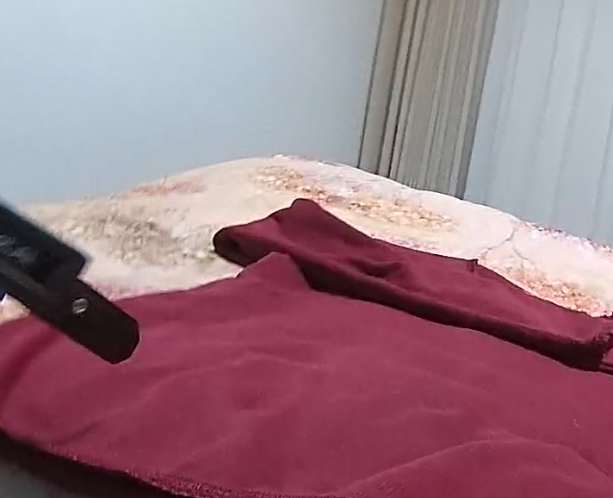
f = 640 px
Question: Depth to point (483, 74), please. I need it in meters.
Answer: Approx. 2.92 m

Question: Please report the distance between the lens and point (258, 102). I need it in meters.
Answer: Approx. 2.48 m

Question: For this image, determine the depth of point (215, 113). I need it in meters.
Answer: Approx. 2.29 m

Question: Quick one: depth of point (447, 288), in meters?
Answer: Approx. 0.53 m

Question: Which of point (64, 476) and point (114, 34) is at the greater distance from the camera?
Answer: Point (114, 34)

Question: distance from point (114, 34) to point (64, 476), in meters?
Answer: Approx. 1.86 m

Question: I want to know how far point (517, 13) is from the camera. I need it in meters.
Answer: Approx. 2.81 m

